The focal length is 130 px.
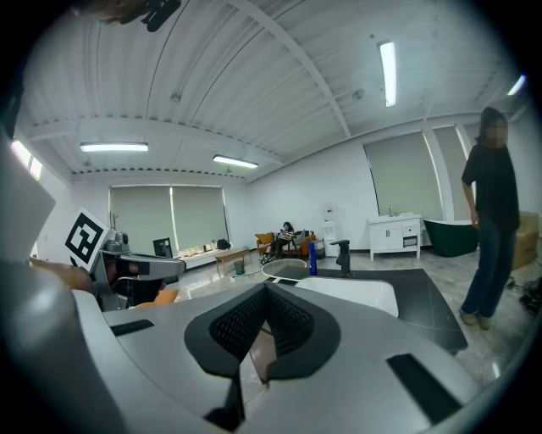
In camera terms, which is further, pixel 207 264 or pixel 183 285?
pixel 207 264

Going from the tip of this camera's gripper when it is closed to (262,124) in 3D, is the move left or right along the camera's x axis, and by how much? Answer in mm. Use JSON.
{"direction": "left", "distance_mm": 122}

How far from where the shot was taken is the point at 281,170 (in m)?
3.682

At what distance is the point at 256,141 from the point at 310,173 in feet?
5.149

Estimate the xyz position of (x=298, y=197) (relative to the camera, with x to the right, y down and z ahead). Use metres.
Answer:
(0.792, -0.611, 3.411)

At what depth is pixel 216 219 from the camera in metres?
3.860

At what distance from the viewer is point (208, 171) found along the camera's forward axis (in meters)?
3.445

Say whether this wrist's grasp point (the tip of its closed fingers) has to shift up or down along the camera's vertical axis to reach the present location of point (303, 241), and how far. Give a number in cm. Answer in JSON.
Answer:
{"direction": "down", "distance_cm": 38.5}

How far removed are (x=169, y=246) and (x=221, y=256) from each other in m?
1.152

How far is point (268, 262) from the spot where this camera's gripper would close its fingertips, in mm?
2747

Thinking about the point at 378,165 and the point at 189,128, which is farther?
the point at 378,165

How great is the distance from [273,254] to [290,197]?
5.450 ft

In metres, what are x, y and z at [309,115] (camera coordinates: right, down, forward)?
(0.699, -1.812, 1.825)

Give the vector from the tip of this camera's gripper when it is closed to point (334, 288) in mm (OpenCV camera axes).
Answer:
(303, 263, 403)

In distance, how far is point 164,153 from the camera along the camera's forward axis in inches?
80.49

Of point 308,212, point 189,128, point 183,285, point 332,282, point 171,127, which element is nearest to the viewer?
point 332,282

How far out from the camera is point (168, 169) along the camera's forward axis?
2.701 meters

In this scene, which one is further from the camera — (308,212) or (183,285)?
(308,212)

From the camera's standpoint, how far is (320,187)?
299.4 cm

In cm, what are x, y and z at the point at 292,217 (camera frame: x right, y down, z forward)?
(65.5, -5.9, 358.7)

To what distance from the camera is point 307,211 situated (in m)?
3.270

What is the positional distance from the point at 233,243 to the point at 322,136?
3936 millimetres

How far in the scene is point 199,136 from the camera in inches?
69.43

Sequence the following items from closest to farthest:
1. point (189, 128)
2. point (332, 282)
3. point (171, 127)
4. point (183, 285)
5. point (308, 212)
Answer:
point (332, 282)
point (171, 127)
point (189, 128)
point (183, 285)
point (308, 212)

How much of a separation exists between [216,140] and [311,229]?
2.928 meters

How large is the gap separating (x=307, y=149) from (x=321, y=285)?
10.570 ft

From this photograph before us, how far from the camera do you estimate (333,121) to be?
1.971 meters
